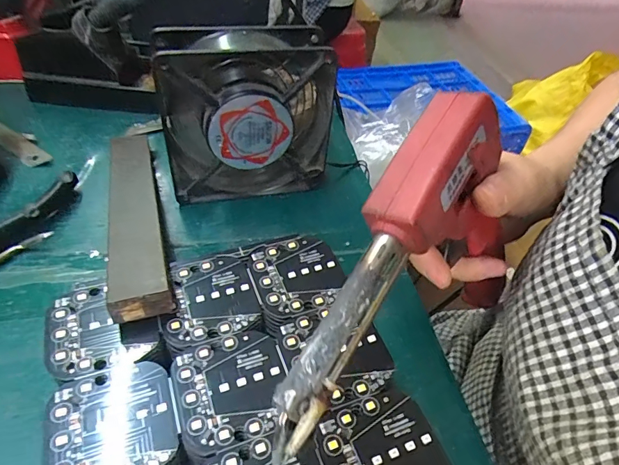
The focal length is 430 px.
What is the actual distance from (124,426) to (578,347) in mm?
200

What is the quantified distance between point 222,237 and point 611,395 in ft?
0.802

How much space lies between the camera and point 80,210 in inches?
12.64

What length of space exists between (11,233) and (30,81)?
190 millimetres

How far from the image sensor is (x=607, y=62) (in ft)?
3.910

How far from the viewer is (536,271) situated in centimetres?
21.0

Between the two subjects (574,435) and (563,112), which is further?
(563,112)

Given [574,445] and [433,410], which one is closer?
[574,445]

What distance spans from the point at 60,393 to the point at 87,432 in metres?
0.024

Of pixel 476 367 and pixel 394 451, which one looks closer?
pixel 394 451

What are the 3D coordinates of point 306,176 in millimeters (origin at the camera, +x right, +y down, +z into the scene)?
(-3, -46, 353)

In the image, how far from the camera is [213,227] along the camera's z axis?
0.324 metres

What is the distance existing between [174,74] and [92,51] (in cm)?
16.7

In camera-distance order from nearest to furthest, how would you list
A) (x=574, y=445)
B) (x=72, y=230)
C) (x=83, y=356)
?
(x=574, y=445), (x=83, y=356), (x=72, y=230)

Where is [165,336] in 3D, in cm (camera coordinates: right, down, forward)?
(-7.4, 5.4, 22.2)

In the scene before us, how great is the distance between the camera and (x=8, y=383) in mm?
230

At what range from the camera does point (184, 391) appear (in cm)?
20.3

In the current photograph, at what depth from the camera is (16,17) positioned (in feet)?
1.261

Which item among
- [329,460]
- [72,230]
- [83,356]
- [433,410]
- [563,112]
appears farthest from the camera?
[563,112]

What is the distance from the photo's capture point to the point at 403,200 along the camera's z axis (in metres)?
0.180

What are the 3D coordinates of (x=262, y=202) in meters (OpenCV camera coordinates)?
(-0.038, -0.024, 0.350)

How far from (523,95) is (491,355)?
1.228 meters

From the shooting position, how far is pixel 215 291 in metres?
0.244
